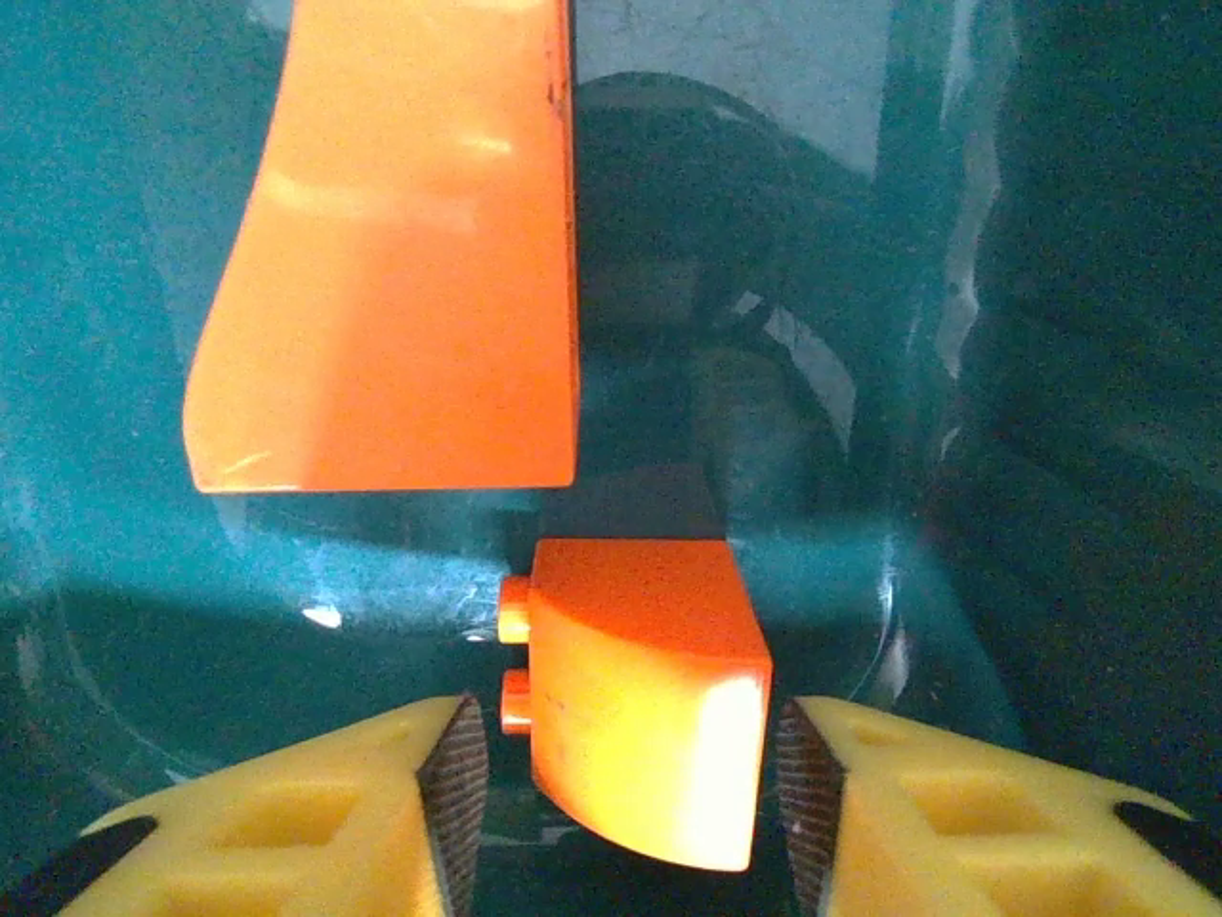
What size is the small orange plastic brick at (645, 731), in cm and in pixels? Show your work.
True size ≈ 4.1 cm
Edges: (639, 852), (656, 542)
Size in the image = √((656 - 639)² + (852 - 542)²) = 310 px
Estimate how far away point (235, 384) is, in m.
0.069
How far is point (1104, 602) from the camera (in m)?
0.079
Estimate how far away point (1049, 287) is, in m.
0.086
